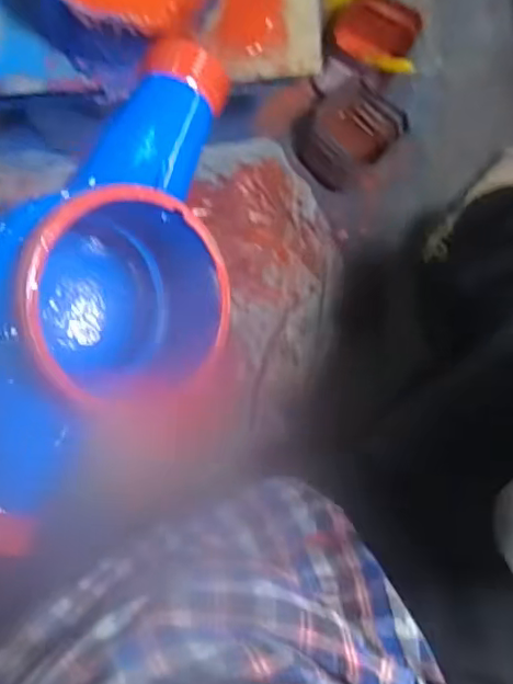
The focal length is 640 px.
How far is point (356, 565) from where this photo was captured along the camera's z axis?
1.340 ft

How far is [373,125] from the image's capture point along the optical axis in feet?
2.45

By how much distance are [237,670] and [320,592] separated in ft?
0.35

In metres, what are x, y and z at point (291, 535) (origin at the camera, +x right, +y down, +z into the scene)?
(0.022, 0.132, 0.439)

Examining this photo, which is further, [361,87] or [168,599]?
[361,87]

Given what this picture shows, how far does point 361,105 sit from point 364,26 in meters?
0.10

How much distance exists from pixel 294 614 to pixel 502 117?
72.9cm

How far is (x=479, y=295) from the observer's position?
0.42 metres

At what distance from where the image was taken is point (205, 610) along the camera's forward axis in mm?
343

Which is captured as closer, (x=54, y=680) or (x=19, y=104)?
(x=54, y=680)

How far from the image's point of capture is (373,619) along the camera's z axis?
1.278ft

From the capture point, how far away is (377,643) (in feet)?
1.25

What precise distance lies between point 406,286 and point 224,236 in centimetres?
22.8

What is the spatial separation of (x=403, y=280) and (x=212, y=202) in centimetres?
24.5

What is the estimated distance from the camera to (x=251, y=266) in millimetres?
746

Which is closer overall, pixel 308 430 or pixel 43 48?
pixel 43 48

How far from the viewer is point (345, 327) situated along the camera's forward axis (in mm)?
716

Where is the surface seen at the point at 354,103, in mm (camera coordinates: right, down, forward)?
(104, -261, 745)

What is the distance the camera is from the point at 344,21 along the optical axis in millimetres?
780

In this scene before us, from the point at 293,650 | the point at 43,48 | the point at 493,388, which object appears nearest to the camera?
the point at 293,650

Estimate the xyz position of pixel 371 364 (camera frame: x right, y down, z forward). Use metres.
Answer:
(0.120, 0.025, 0.713)

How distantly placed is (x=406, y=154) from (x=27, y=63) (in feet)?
1.54

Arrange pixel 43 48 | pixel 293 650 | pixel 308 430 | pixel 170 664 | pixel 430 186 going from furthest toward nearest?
pixel 430 186 → pixel 308 430 → pixel 43 48 → pixel 293 650 → pixel 170 664
